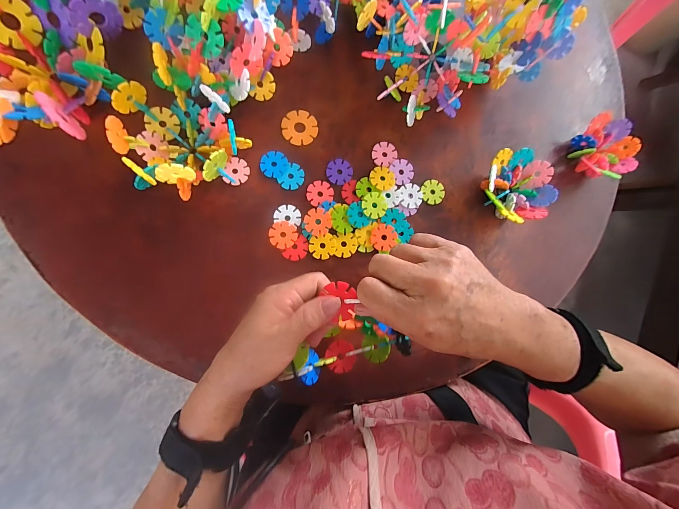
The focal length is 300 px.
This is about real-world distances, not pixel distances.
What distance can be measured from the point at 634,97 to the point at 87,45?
5.075ft

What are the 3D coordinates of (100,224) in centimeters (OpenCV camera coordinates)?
(-25.4, -3.2, 31.7)

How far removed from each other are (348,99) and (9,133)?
13.33 inches

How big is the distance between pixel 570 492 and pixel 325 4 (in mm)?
483

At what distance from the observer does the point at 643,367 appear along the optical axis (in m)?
0.23

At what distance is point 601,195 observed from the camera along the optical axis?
0.42 meters

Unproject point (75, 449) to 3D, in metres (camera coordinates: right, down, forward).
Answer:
(-0.656, 0.485, 0.741)

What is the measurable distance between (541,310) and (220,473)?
0.916ft

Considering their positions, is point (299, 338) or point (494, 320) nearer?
point (494, 320)

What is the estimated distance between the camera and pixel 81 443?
0.74m

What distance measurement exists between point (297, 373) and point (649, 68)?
1.56 metres

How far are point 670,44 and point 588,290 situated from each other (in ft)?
2.88

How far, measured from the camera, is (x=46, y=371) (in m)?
0.75

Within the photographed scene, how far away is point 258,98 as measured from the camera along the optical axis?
1.102ft

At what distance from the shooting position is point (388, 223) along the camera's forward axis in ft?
1.18

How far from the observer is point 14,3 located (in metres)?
0.28

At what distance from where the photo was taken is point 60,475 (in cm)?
73.5

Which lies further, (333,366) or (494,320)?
(333,366)

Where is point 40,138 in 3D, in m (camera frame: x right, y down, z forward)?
(-0.315, -0.122, 0.313)

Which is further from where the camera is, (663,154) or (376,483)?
(663,154)

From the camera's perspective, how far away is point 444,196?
14.96 inches

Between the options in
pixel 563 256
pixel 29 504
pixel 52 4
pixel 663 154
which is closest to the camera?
pixel 52 4

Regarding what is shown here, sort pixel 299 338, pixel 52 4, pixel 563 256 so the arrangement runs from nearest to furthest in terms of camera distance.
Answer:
pixel 299 338
pixel 52 4
pixel 563 256
